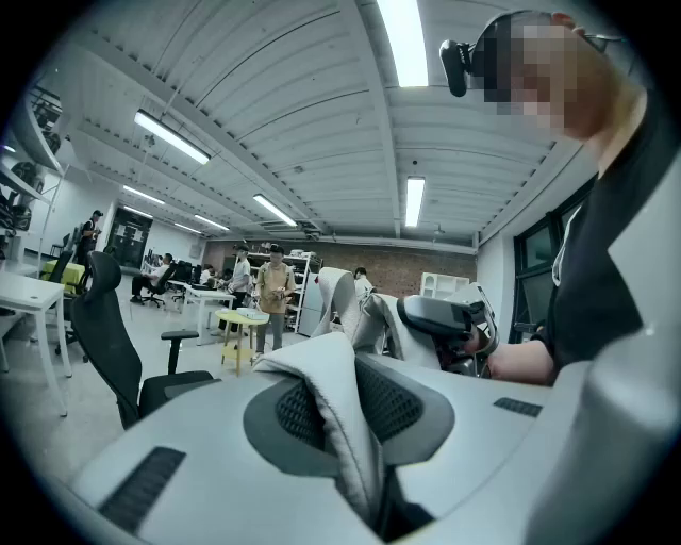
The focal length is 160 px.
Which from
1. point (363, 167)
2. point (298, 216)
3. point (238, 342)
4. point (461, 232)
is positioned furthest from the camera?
point (298, 216)

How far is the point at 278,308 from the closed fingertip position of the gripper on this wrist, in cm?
219.7

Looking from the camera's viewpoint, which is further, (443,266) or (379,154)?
(443,266)

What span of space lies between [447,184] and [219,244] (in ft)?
24.63

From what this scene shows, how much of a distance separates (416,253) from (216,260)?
23.213 feet

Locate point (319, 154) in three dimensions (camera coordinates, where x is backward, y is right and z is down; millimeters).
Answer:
(-1928, -338, -1658)

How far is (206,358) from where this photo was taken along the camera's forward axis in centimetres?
164.1

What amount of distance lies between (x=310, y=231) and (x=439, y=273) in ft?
11.66

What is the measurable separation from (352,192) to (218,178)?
2819 millimetres

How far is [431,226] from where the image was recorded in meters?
3.25

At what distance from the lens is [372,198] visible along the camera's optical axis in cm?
278.1

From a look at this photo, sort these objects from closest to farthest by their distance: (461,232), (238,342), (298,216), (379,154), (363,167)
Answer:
(238,342), (379,154), (363,167), (461,232), (298,216)

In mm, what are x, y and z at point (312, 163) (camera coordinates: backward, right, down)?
(-2117, -476, -1662)

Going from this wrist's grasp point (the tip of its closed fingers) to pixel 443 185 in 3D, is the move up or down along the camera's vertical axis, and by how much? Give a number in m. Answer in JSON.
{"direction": "up", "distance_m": 1.364}

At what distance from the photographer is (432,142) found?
4.491ft

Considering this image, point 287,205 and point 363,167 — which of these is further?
point 287,205

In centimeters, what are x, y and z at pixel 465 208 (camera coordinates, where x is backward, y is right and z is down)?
(-230.2, 212.3, -114.8)

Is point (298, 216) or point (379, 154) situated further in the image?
point (298, 216)

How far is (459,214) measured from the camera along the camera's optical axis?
2.55 metres

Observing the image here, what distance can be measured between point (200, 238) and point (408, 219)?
23.346 ft

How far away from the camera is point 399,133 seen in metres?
1.39

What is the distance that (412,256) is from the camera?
3784 millimetres

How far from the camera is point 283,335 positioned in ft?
11.31

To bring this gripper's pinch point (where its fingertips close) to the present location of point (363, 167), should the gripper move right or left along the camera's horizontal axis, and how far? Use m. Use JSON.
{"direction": "right", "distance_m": 0.271}

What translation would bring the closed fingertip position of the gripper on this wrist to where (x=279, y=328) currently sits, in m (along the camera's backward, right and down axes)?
(-2.037, -0.935, 0.733)

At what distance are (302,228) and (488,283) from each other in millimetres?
4670

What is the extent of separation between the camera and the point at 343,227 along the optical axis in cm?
437.4
